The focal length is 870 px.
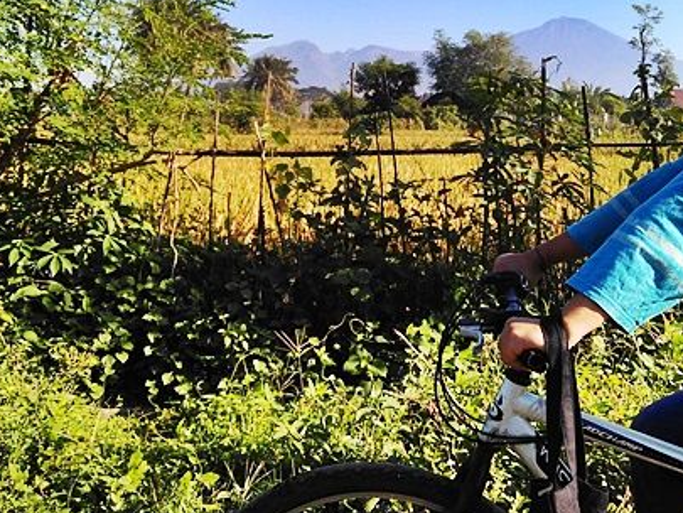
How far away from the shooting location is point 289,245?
5.39 m

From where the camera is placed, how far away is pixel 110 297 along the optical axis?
15.7ft

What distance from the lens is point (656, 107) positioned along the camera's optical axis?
16.5 feet

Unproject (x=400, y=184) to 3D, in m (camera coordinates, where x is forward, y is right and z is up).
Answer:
(5.17, 0.35, 0.43)

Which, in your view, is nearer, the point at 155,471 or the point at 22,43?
the point at 155,471

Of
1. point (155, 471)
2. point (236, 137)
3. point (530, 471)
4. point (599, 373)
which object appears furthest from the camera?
point (236, 137)

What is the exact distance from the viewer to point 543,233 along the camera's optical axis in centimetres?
507

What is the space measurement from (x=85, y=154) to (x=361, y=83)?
2.54 meters

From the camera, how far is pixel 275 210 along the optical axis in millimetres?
5395

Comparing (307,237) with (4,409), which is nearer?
(4,409)

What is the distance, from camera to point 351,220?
514 cm

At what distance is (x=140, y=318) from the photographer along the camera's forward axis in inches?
186

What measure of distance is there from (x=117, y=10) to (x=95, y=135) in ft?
2.12

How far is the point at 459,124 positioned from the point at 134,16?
6.40ft

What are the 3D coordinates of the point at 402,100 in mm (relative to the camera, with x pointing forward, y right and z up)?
(5887, 412, 1058)

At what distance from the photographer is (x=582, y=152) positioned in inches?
196

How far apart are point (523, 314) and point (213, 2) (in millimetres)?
3527

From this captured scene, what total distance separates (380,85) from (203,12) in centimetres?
129

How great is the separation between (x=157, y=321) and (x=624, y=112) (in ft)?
9.56

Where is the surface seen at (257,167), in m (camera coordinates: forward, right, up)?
(8.14, -0.79, 0.83)

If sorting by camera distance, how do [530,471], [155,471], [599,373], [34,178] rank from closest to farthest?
[530,471] → [155,471] → [599,373] → [34,178]

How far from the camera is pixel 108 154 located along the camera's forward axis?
458 cm

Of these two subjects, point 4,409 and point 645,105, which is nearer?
point 4,409
